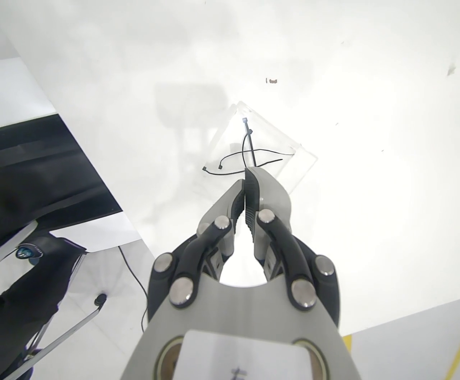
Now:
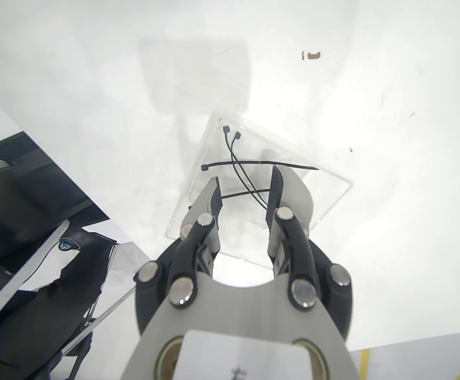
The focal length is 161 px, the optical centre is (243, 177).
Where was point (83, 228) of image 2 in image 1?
[51, 232]
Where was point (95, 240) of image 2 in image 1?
[61, 248]
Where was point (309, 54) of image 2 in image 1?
[270, 80]
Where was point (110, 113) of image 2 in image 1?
[128, 103]
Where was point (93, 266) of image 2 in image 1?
[53, 278]
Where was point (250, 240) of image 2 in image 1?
hidden
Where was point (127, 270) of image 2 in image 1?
[89, 291]
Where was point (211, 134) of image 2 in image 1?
[203, 126]
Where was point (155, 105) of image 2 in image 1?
[163, 101]
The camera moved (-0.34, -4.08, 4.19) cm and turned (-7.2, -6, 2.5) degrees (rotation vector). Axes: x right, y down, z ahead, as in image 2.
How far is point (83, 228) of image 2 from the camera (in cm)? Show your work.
Match in image 1: (51, 232)
Lens distortion: small
Without the rotation = (51, 232) rotated by (7.2, 6, -2.5) degrees = (95, 213)
Parallax in y = 213 - 228 = -15 px
Pixels from centre = 213 - 177 = 36 px
Depth = (focal length * move down - pixels from centre * move ahead) / parallax = (161 * (-4.08) - 36 * 4.19) / (-15) = (-656.88 - 150.84) / (-15) = -807.72 / (-15) = 53.8 cm
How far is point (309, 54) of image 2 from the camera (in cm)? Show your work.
Match in image 1: (270, 80)
Lens distortion: small
Without the rotation = (270, 80) rotated by (7.2, 6, -2.5) degrees = (286, 46)
Parallax in x = 286 - 309 = -23 px
Pixels from centre = 286 - 243 = 43 px
Depth = (focal length * move right - pixels from centre * move ahead) / parallax = (161 * (-0.34) - 43 * 4.19) / (-23) = (-54.74 - 180.17) / (-23) = -234.91 / (-23) = 10.2 cm
